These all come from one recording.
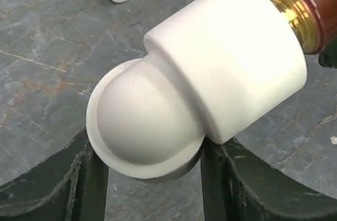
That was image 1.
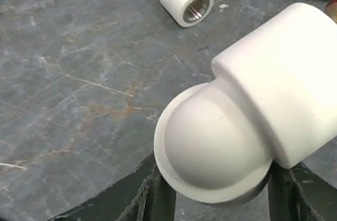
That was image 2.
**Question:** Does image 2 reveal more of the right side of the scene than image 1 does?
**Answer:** no

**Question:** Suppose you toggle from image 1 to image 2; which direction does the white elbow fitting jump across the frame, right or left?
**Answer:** right

